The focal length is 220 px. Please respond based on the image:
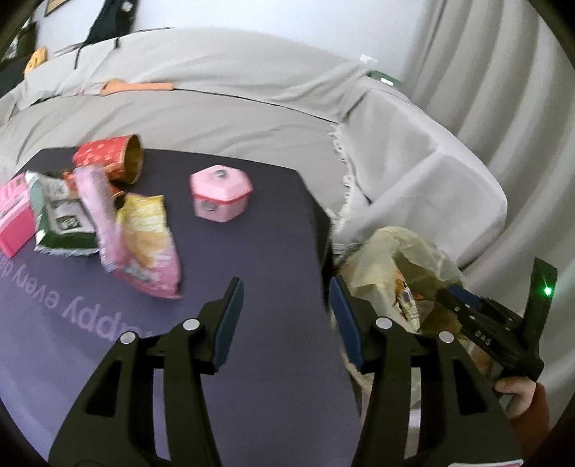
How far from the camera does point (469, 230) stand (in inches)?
13.69

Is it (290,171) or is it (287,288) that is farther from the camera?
(290,171)

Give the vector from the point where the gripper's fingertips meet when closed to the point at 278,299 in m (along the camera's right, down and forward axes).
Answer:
(-0.006, 0.026, 0.057)

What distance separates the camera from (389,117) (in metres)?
0.422

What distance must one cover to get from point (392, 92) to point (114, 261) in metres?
0.839

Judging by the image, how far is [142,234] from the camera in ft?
0.591

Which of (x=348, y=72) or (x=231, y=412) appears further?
(x=348, y=72)

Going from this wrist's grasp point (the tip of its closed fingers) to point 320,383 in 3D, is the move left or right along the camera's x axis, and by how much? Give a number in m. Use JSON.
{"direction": "right", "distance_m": 0.028}

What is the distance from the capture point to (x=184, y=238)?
20.4 centimetres

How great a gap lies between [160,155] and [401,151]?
1.372 feet

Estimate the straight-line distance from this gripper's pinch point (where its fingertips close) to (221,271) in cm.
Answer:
8.4

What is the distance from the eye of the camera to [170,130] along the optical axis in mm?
414

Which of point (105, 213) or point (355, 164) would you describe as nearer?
point (105, 213)

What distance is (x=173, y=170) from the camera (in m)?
0.276

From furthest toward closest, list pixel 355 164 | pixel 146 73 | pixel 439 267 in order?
pixel 146 73 > pixel 355 164 > pixel 439 267

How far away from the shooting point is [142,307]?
0.472 feet

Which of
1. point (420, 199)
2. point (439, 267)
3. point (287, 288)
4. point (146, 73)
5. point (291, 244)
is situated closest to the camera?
point (287, 288)

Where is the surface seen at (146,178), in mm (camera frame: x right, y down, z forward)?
(-189, -69, 251)

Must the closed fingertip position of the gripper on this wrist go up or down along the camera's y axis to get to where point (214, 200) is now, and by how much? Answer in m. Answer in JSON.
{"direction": "up", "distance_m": 0.064}

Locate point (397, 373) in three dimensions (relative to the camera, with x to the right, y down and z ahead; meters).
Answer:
(0.034, 0.044, 0.050)

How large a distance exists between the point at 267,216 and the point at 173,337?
202 millimetres

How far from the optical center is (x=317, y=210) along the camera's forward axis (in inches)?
13.90

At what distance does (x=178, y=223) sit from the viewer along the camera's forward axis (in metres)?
0.215

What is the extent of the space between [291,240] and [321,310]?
0.086 meters

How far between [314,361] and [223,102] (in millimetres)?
714

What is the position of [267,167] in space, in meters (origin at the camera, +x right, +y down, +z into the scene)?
(-0.028, -0.097, 0.337)

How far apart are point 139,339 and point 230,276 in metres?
0.128
